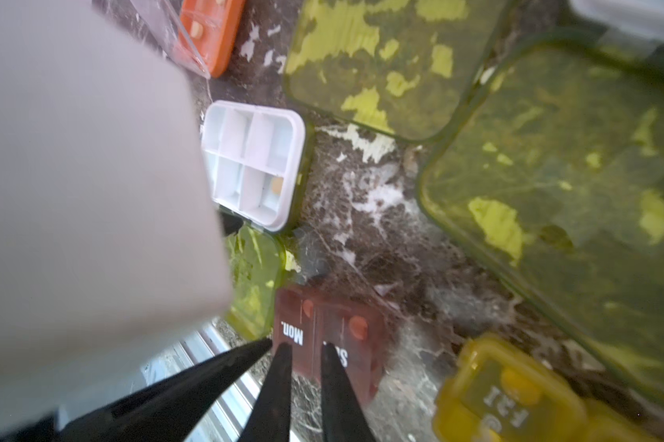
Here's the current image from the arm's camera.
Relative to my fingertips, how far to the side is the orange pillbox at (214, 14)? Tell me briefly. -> Maybe 6.6 cm left.
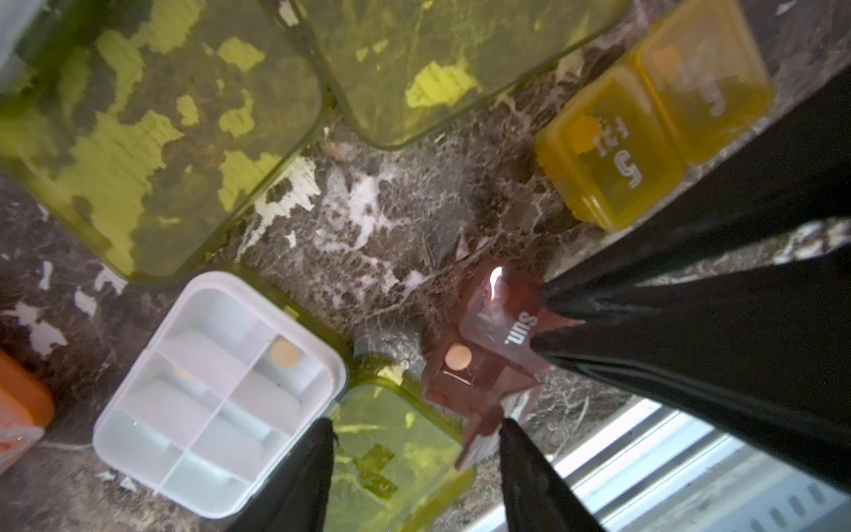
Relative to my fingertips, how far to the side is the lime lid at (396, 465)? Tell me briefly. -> Maybe 0.9 cm left.
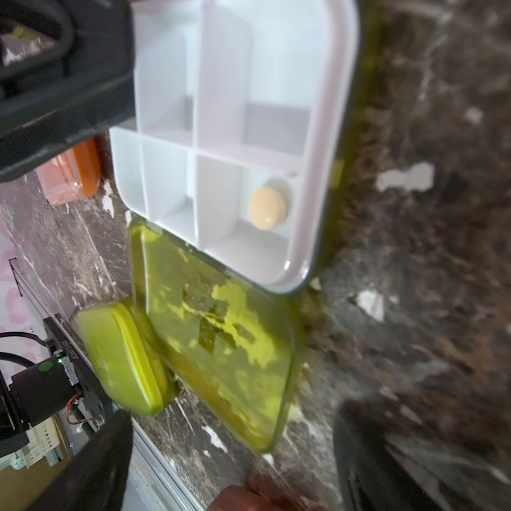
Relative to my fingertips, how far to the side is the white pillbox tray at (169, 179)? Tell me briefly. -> Maybe 2.2 cm left.
